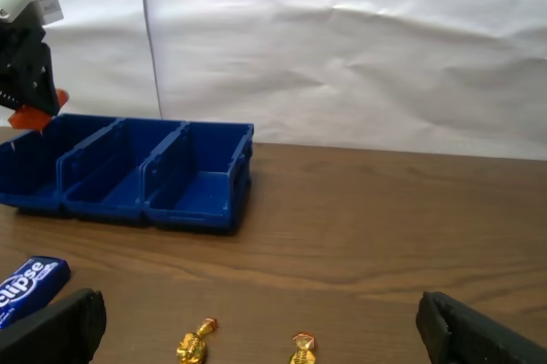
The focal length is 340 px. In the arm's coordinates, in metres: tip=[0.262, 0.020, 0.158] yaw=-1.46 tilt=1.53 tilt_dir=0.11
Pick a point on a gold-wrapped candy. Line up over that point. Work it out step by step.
Gold-wrapped candy: at (191, 350)
Spot straight below the gripper: below the picture
Gap right in the picture ≈ -0.057 m
Gap up in the picture ≈ 0.086 m
Picture right, in the arm's axes = (cos(yaw), sin(yaw)) = (cos(-1.46), sin(-1.46)) = (0.111, -0.994)
Picture up, in the arm's axes = (-sin(yaw), cos(yaw)) = (0.994, 0.111)
Move = gap right · picture right + gap up · picture up = -0.057 · (0.111, -0.994) + 0.086 · (0.994, 0.111) = (0.079, 0.066) m
New position = tip + move = (0.262, 0.020) + (0.079, 0.066) = (0.341, 0.086) m
Length of the move = √(0.079² + 0.066²) = 0.103 m
Lined up already (within 0.02 m)? 0.103 ≥ 0.02, so no
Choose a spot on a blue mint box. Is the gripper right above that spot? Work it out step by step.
Blue mint box: at (22, 295)
Spot straight below the gripper: below the picture
Gap right in the picture ≈ -0.207 m
Gap up in the picture ≈ 0.123 m
Picture right, in the arm's axes = (cos(yaw), sin(yaw)) = (cos(-1.46), sin(-1.46)) = (0.111, -0.994)
Picture up, in the arm's axes = (-sin(yaw), cos(yaw)) = (0.994, 0.111)
Move = gap right · picture right + gap up · picture up = -0.207 · (0.111, -0.994) + 0.123 · (0.994, 0.111) = (0.099, 0.219) m
New position = tip + move = (0.262, 0.020) + (0.099, 0.219) = (0.361, 0.239) m
Length of the move = √(0.099² + 0.219²) = 0.240 m
Lined up (within 0.02 m)? 0.240 ≥ 0.02, so no
